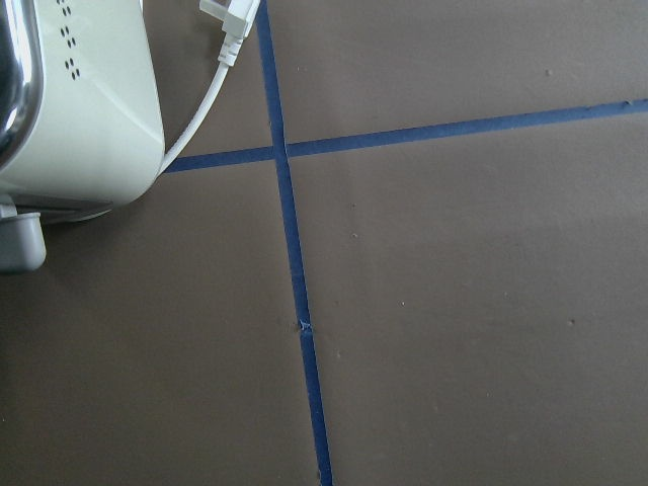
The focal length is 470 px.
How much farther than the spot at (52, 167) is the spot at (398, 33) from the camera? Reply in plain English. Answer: About 5.8 inches further away.
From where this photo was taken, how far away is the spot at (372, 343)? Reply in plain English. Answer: It's about 14.3 inches away.
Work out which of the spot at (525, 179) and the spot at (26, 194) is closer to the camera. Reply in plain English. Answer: The spot at (26, 194), I think.
